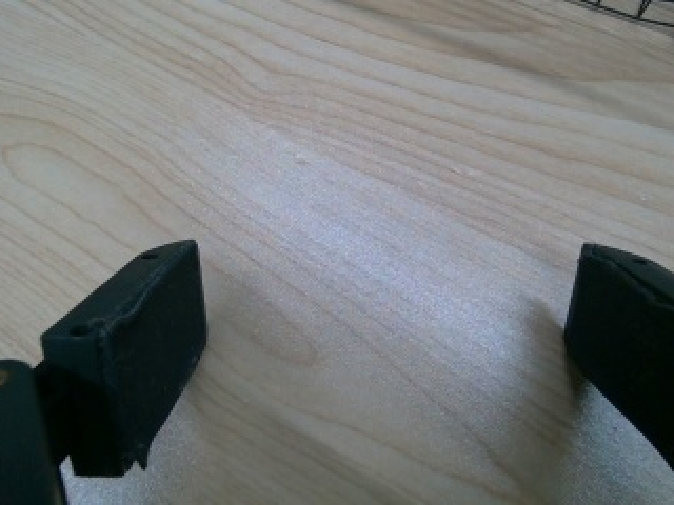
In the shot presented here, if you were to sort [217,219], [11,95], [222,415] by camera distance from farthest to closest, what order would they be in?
[11,95] → [217,219] → [222,415]

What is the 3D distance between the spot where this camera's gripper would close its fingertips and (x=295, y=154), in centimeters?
4.2

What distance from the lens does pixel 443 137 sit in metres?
0.127

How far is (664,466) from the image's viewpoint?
8.8cm

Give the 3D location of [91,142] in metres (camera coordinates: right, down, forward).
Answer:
(-0.068, -0.031, 0.129)

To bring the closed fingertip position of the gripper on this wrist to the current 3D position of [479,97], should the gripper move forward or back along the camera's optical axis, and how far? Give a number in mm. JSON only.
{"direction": "forward", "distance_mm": 21}

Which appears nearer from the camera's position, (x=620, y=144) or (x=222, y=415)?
(x=222, y=415)

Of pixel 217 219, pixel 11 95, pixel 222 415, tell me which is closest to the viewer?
pixel 222 415

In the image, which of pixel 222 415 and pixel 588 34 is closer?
pixel 222 415

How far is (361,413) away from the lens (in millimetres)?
94

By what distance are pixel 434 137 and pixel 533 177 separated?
0.029 m

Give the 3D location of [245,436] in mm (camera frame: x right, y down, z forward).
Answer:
(-18, 37, 93)

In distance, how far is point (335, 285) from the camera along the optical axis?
0.108m

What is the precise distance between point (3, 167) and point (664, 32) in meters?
0.203

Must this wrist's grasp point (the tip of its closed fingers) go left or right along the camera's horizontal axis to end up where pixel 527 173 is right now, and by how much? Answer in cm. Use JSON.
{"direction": "right", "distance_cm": 4.0}

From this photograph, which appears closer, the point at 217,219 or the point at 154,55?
the point at 217,219

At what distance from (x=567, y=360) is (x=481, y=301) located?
0.022 metres

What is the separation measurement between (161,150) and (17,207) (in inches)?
1.52

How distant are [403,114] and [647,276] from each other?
79 mm

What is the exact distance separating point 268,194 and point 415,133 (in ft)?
0.146

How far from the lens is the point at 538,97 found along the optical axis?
133 mm

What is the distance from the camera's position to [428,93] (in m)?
0.134

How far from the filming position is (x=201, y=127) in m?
0.130

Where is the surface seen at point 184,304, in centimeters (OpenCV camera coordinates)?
(-2.7, 0.9, 8.1)

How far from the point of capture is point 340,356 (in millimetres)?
100

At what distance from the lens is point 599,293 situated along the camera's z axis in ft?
0.260

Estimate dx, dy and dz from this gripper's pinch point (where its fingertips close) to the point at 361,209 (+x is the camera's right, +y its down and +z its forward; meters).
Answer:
(-0.005, -0.017, 0.005)
